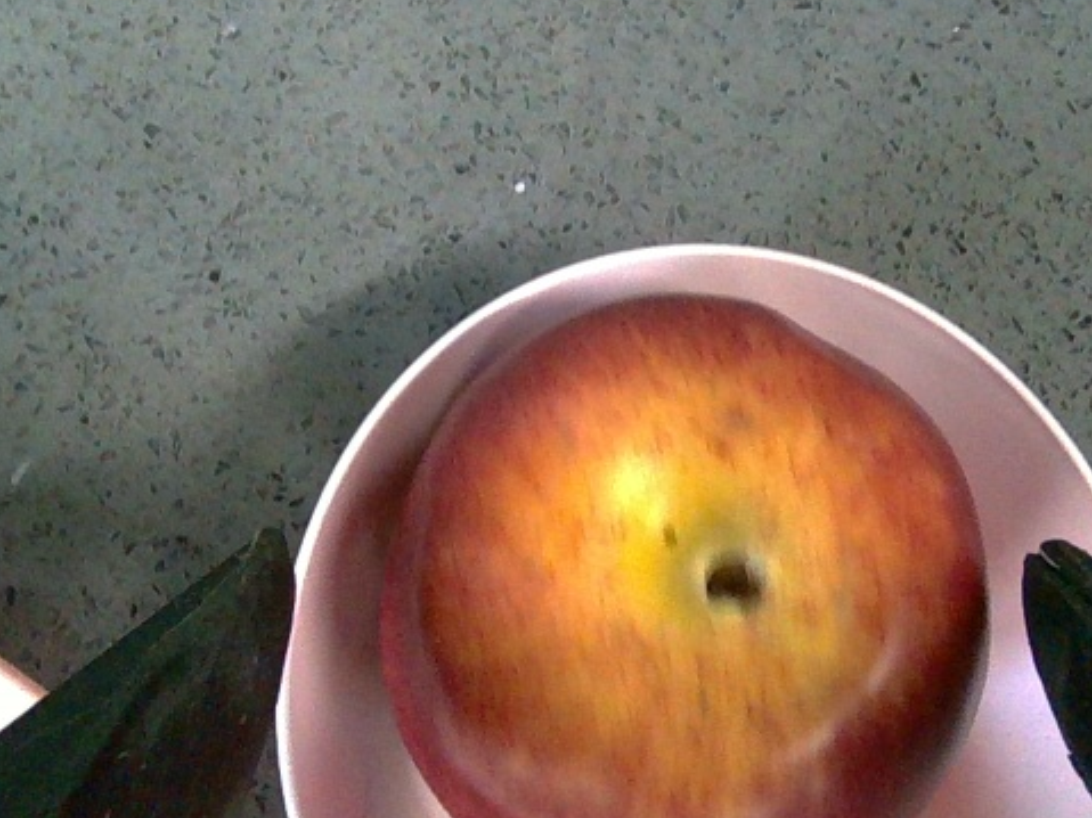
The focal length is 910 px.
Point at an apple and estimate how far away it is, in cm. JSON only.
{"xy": [687, 593], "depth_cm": 8.9}
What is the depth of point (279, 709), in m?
0.101
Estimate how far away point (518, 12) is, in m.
0.198
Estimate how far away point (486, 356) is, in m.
0.125
